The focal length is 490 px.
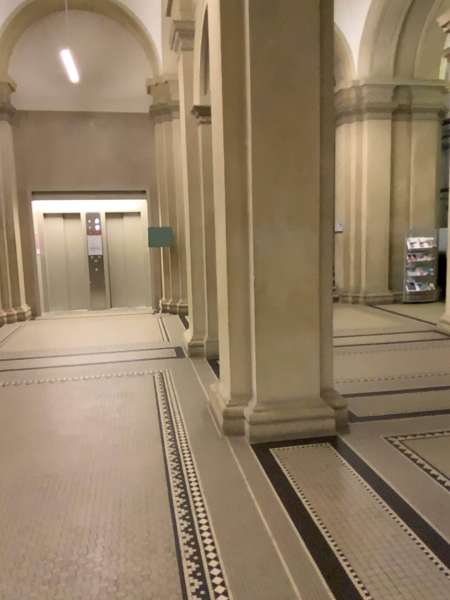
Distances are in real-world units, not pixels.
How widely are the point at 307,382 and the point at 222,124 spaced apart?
7.15 ft

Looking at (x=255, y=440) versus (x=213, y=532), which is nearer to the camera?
(x=213, y=532)

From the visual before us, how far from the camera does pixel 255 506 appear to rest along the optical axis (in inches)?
116

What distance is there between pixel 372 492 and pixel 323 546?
0.66m

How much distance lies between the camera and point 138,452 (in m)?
3.71

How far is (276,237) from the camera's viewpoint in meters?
3.81

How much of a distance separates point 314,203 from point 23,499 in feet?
9.46

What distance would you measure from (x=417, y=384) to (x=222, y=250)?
241 cm

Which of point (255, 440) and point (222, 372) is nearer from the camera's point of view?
point (255, 440)

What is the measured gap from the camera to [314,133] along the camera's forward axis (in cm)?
375

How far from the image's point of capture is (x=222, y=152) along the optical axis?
3.93 meters

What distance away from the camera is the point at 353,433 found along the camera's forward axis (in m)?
3.94

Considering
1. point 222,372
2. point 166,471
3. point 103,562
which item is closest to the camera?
point 103,562

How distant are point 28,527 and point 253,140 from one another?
116 inches

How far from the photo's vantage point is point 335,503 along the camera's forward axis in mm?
2938

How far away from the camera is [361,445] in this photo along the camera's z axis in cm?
373

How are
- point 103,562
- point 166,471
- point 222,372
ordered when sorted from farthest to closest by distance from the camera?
point 222,372, point 166,471, point 103,562

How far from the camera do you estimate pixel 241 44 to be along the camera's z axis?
147 inches

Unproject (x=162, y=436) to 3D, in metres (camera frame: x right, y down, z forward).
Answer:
(-0.50, 1.15, 3.99)

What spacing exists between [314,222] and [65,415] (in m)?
2.79

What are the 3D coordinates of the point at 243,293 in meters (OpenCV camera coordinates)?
(0.16, 0.00, 3.94)

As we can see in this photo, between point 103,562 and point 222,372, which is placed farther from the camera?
point 222,372

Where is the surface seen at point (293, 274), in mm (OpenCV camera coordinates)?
(542, -151, 3871)
